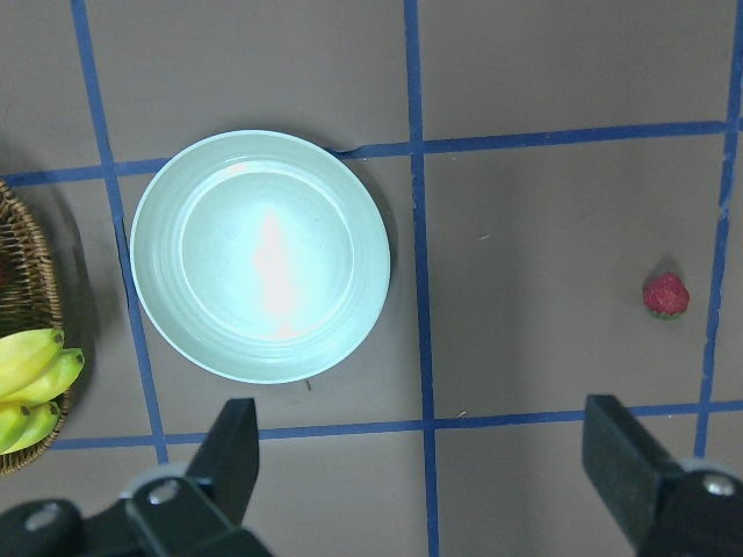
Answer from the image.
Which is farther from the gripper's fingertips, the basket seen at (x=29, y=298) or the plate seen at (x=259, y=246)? basket
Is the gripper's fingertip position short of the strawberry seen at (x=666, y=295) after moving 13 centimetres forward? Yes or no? Yes.
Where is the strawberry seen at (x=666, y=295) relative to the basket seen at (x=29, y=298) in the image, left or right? right
